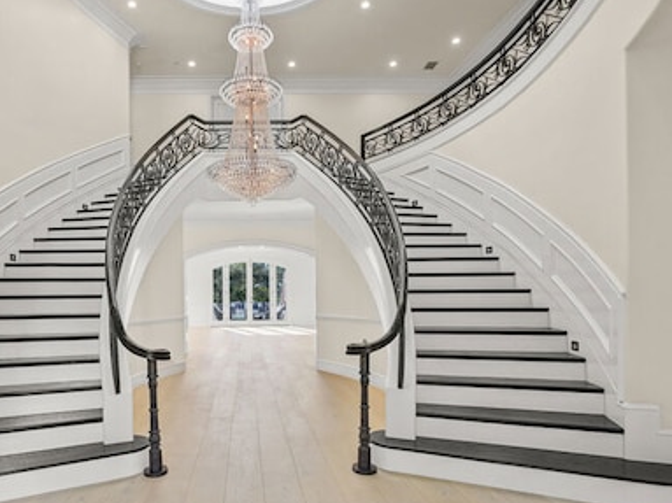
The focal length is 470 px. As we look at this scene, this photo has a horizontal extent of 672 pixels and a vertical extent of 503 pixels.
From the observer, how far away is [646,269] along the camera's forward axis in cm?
355

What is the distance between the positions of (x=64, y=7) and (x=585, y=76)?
244 inches

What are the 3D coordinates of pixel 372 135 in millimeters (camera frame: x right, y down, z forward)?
(587, -2086, 9247)

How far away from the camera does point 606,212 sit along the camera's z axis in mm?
3825

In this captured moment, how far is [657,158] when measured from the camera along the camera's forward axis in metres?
3.60

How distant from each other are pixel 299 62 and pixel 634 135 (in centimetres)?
673

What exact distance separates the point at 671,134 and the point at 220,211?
9247mm

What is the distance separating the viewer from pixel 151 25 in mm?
7560

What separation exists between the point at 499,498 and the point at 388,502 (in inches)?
27.9

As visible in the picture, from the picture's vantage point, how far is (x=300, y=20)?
7956 millimetres

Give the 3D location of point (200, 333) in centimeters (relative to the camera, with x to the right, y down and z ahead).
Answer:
(-418, 255, 1385)

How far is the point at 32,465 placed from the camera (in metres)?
2.64

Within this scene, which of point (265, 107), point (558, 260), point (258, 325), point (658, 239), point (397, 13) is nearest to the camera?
point (658, 239)

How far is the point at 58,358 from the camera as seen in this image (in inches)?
140

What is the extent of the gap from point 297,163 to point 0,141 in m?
3.54

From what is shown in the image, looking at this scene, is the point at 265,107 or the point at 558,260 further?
the point at 265,107

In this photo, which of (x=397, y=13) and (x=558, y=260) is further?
(x=397, y=13)

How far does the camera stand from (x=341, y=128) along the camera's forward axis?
977cm

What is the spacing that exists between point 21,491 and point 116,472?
23.5 inches

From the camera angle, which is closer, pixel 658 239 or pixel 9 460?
pixel 9 460

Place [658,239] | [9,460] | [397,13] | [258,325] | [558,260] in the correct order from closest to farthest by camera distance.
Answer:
[9,460] → [658,239] → [558,260] → [397,13] → [258,325]

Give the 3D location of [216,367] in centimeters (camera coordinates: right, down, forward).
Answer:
(-206, 200, 774)

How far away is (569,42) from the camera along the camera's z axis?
14.2 ft
